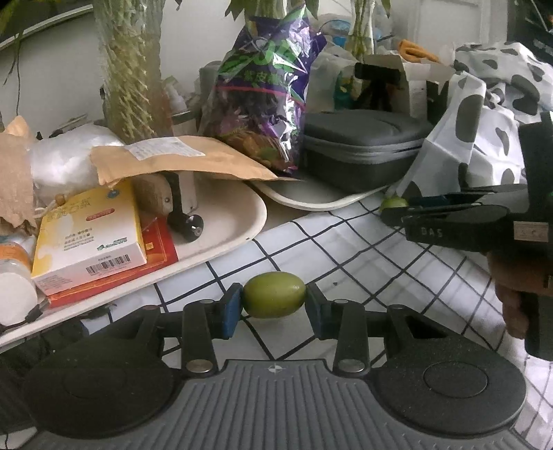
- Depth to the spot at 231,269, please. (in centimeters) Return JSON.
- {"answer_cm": 20.6}
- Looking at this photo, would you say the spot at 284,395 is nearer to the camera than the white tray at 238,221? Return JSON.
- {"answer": true}
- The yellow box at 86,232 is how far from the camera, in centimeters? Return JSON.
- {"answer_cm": 18.0}
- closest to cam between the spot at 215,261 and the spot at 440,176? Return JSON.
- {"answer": "spot at 215,261"}
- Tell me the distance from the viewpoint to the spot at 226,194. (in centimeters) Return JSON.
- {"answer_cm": 27.5}
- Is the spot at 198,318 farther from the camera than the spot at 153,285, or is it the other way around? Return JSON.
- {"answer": "spot at 153,285"}
